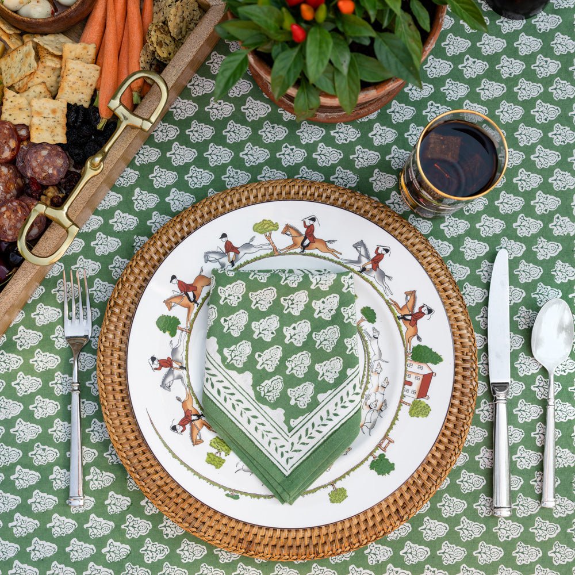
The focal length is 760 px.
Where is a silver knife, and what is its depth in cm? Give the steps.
Position in the image: (501, 380)
Edges: (501, 249), (501, 516)
Span in pixels = 516 − 249 = 267 px
Real span ≈ 24.3 cm
Distance from the camera = focal length × real span ÷ span in pixels = 760 × 24.3 ÷ 267 = 69.2 cm
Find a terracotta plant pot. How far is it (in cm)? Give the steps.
Position in the image: (332, 102)
Edges: (270, 99), (430, 50)
Span in pixels = √((430 − 270)² + (99 − 50)²) = 167 px
Real span ≈ 13.2 cm
Distance from the camera = focal length × real span ÷ span in pixels = 760 × 13.2 ÷ 167 = 60.1 cm
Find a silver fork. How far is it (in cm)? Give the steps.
Position in the image: (76, 344)
Edges: (76, 269), (76, 506)
Span in pixels = 506 − 269 = 237 px
Real span ≈ 21.8 cm
Distance from the camera = focal length × real span ÷ span in pixels = 760 × 21.8 ÷ 237 = 69.9 cm
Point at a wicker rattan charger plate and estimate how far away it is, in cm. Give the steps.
Position in the image: (230, 525)
Edges: (118, 283), (437, 487)
Span in pixels = √((437 − 118)² + (487 − 283)²) = 379 px
Real span ≈ 33.3 cm
Distance from the camera = focal length × real span ÷ span in pixels = 760 × 33.3 ÷ 379 = 66.8 cm
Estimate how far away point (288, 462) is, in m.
0.67
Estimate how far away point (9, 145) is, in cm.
69.9
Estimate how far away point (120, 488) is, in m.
0.71
